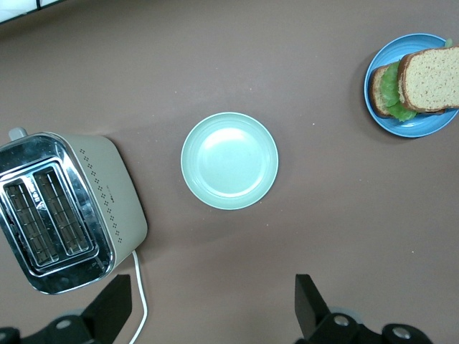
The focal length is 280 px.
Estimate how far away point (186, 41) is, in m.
0.57
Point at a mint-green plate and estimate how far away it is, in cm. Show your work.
Pixel: (230, 158)
Endpoints: (229, 112), (229, 209)
Size in the image = 209 - 112 = 97 px
Real size ≈ 19.8 cm
Depth = focal length * real size / size in the image = 280 * 19.8 / 97 = 57.2 cm
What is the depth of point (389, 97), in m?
0.53
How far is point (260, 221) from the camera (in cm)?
60.2
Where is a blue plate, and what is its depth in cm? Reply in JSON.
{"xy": [424, 125], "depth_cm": 55.8}
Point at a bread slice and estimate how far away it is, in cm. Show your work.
Pixel: (427, 77)
Endpoints: (428, 49), (428, 111)
Size in the image = 111 - 49 = 62 px
Real size ≈ 10.7 cm
Depth = focal length * real size / size in the image = 280 * 10.7 / 62 = 48.3 cm
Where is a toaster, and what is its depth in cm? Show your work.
Pixel: (72, 218)
Endpoints: (38, 133), (96, 280)
Size in the image = sqrt((96 - 38)^2 + (280 - 133)^2) = 158 px
Real size ≈ 24.1 cm
Depth = focal length * real size / size in the image = 280 * 24.1 / 158 = 42.7 cm
